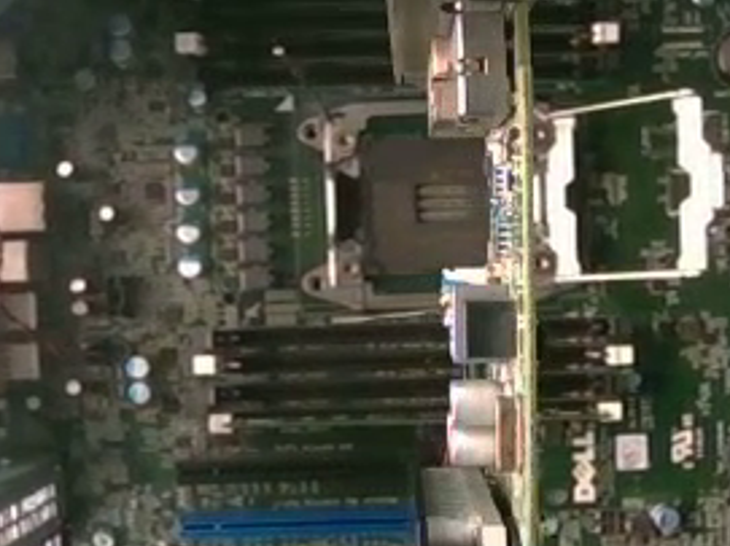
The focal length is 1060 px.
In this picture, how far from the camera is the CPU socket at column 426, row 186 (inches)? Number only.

15.5

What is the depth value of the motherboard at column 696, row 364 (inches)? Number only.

15.3

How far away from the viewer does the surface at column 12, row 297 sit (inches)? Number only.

15.0

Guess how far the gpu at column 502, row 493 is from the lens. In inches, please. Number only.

5.8

